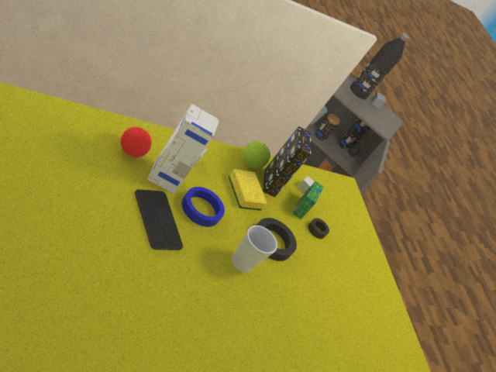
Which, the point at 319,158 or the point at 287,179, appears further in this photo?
the point at 319,158

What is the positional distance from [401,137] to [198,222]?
3.018m

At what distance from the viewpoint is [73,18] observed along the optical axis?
1777 mm

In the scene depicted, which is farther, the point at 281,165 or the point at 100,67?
the point at 100,67

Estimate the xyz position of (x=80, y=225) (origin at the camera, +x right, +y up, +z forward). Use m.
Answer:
(-0.339, -0.079, 1.315)

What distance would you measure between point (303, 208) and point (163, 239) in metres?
0.435

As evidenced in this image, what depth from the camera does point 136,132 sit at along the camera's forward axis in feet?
4.889

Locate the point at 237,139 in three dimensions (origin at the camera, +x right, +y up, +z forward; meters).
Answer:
(-0.036, 0.163, 2.256)

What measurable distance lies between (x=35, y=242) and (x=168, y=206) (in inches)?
13.01

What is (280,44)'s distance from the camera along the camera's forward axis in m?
1.980

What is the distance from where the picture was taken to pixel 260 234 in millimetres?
1465

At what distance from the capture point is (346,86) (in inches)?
107.48

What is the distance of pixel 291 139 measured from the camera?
1669 millimetres

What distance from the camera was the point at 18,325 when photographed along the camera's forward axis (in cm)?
110.7

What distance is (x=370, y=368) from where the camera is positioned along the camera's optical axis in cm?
147.4

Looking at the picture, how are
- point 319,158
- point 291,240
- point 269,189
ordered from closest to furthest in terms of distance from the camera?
point 291,240 < point 269,189 < point 319,158

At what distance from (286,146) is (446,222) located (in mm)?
2431
